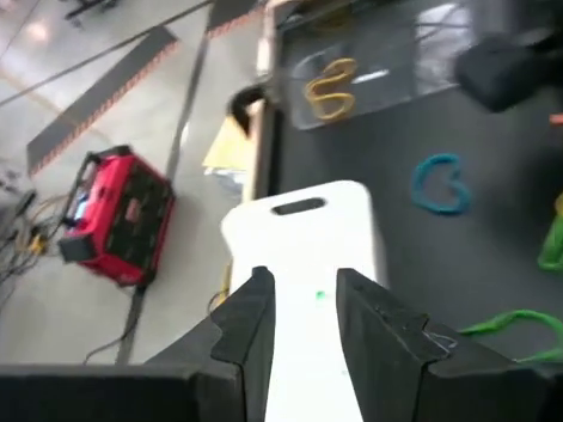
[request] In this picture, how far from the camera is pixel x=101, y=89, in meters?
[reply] 3.003
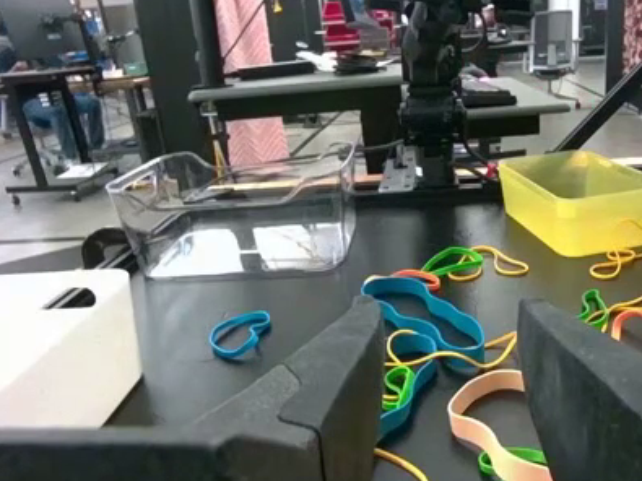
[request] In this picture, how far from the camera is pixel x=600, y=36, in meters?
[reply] 4.342
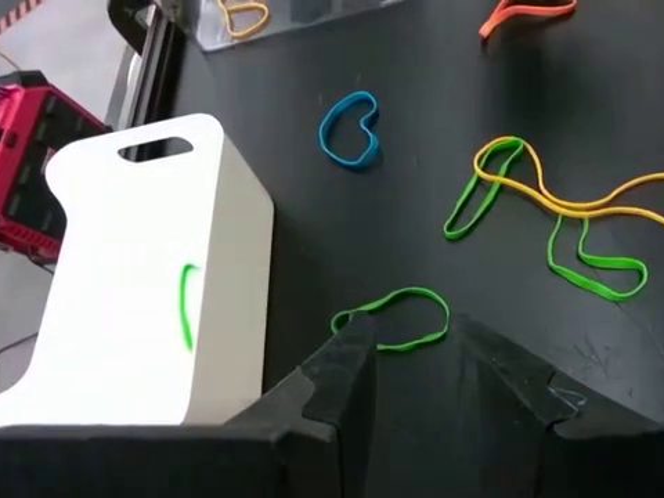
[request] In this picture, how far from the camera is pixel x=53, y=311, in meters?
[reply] 0.300
